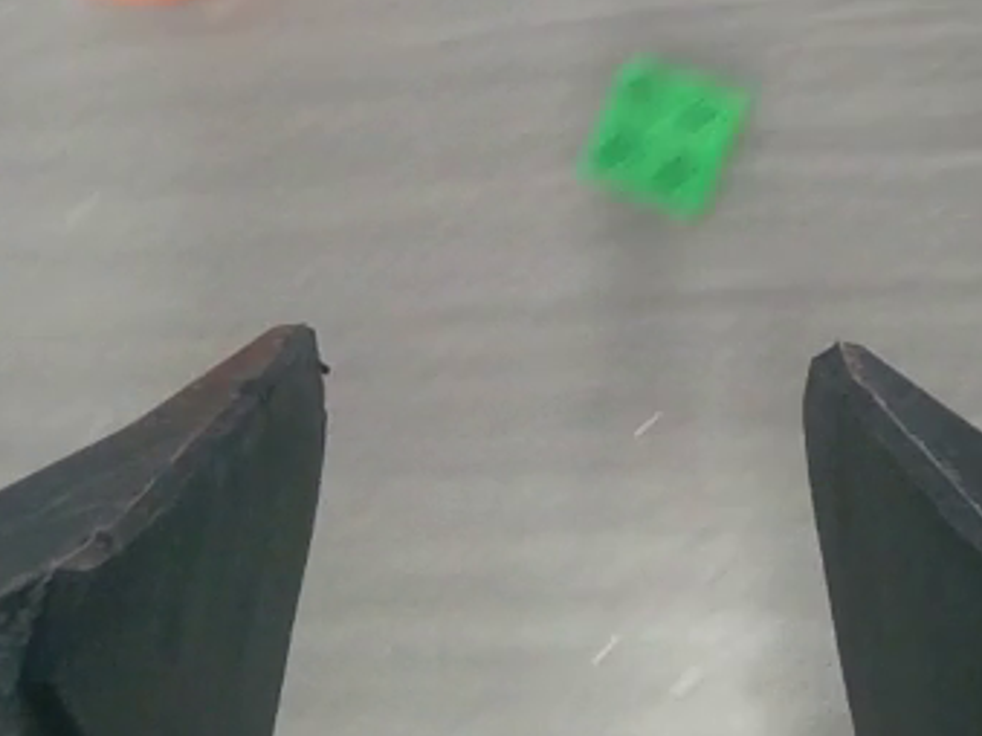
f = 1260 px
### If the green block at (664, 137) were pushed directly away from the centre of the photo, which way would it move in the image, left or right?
right

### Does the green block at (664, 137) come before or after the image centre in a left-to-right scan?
after

